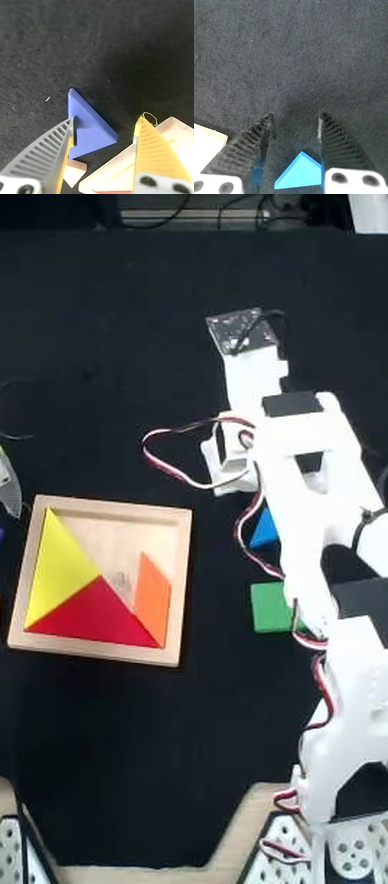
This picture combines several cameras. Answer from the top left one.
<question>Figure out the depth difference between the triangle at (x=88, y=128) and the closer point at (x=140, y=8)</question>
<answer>0.042 m</answer>
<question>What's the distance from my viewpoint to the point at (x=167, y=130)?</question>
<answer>0.130 m</answer>
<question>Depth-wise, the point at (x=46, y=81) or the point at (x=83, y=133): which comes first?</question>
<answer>The point at (x=46, y=81)</answer>
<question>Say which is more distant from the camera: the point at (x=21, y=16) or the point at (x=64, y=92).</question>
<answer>The point at (x=64, y=92)</answer>
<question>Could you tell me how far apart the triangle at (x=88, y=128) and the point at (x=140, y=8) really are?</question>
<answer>0.082 m</answer>
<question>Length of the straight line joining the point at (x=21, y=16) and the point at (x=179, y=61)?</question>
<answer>0.089 m</answer>
